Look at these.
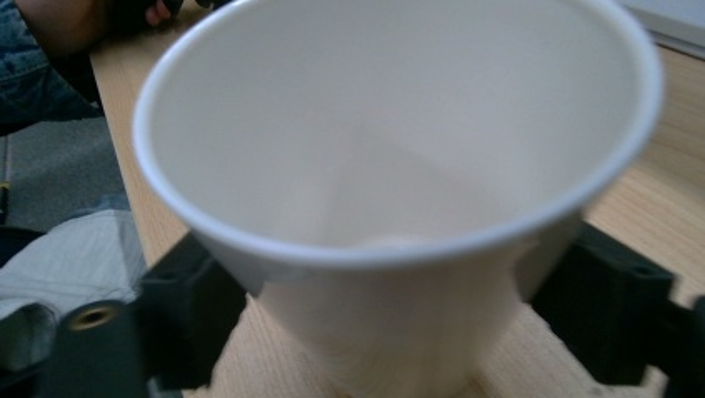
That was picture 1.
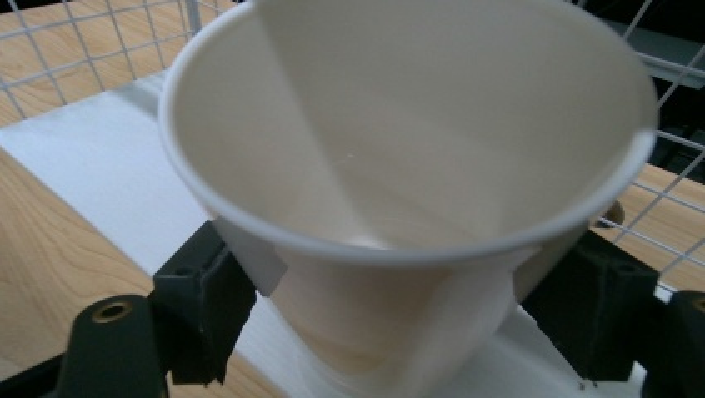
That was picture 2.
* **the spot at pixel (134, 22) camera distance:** 14.7 inches.
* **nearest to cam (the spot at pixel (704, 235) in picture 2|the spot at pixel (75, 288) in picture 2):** The spot at pixel (75, 288) in picture 2.
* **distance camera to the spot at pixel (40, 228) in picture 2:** 7.4 inches.
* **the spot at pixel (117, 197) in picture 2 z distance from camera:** 7.4 inches.
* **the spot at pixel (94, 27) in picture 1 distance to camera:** 11.3 inches.
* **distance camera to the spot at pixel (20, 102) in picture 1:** 10.4 inches.
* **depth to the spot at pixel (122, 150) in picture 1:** 8.4 inches.
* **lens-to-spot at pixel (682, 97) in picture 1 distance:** 7.3 inches.
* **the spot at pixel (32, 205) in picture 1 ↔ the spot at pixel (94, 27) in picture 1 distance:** 40.7 inches.
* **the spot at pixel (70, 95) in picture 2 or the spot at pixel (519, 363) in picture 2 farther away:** The spot at pixel (70, 95) in picture 2.
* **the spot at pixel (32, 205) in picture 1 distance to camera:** 40.4 inches.
